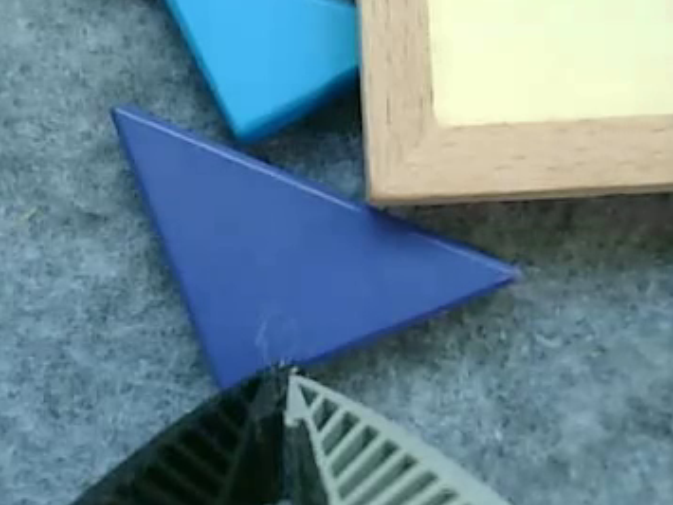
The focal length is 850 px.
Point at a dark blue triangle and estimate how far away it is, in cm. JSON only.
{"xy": [285, 257], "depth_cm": 12.4}
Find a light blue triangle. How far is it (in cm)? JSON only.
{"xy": [266, 48], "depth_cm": 12.7}
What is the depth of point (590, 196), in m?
0.130
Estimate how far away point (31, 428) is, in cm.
13.4
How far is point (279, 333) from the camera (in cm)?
12.3
